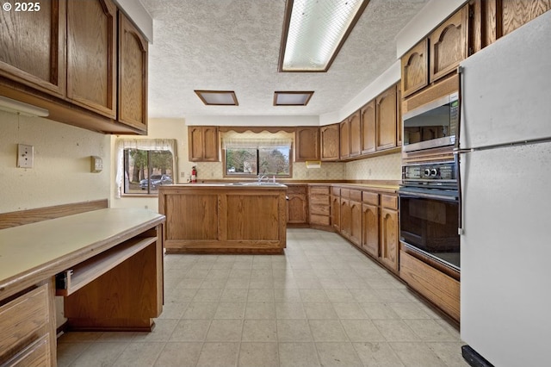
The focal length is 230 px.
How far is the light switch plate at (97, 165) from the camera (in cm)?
176.8
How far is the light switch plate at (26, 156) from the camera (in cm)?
125.9
